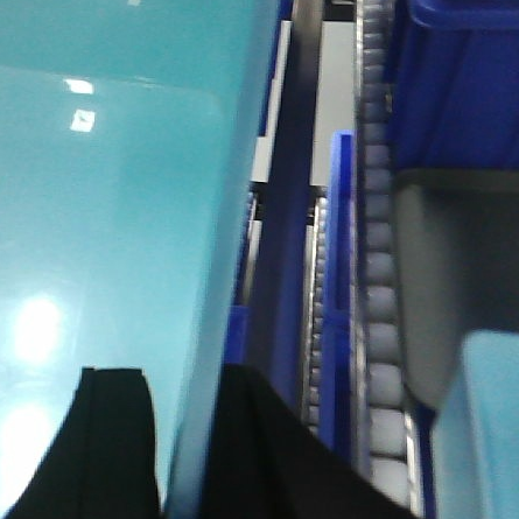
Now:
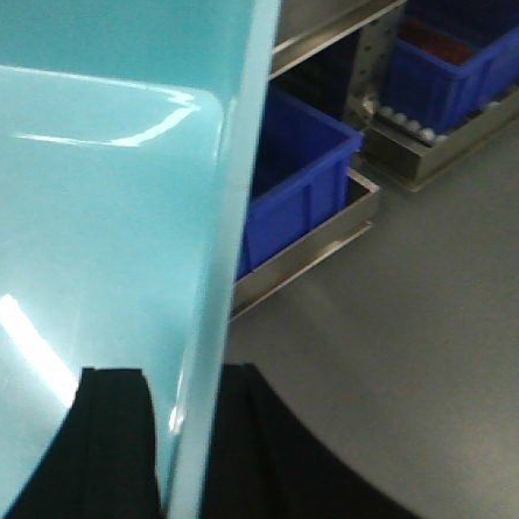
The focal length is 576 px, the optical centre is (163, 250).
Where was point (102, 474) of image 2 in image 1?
[105, 469]
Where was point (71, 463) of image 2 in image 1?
on the gripper
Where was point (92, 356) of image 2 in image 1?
[94, 355]
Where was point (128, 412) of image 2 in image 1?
on the gripper
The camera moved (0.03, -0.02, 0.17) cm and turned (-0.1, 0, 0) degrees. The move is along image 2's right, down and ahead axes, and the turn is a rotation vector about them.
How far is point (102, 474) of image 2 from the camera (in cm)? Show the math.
In image 1: (105, 469)
Lens distortion: small
Without the rotation = (105, 469) rotated by (0.1, 0, 0) degrees = (105, 468)
Disparity in y = 468 − 474 = -6 px, too small to triangulate
Estimated depth ≈ 8.2 cm
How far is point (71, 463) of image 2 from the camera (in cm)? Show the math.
In image 1: it moves with the camera, so can't triangulate
Estimated depth ≈ 8.3 cm
